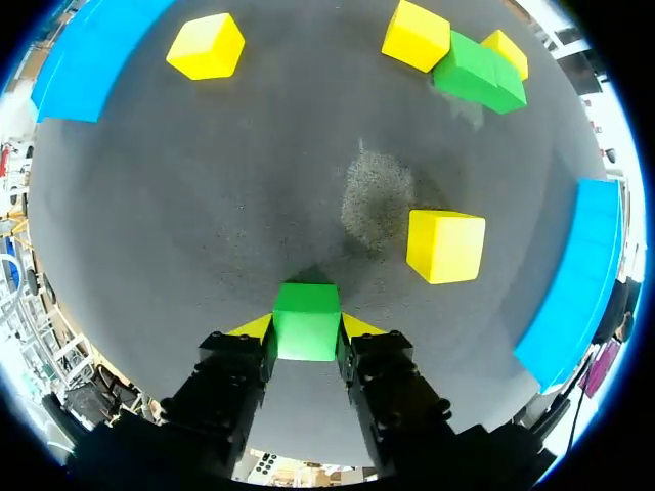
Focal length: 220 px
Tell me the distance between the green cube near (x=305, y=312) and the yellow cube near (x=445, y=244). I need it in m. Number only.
0.063

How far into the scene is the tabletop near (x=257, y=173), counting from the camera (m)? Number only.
0.100

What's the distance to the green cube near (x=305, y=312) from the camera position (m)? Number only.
0.085

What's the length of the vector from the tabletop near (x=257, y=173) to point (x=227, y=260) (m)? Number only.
0.049

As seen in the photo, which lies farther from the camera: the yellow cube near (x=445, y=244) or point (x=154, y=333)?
point (x=154, y=333)

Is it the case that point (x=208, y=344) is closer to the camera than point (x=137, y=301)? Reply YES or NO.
YES

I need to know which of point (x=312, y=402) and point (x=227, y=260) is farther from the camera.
point (x=312, y=402)

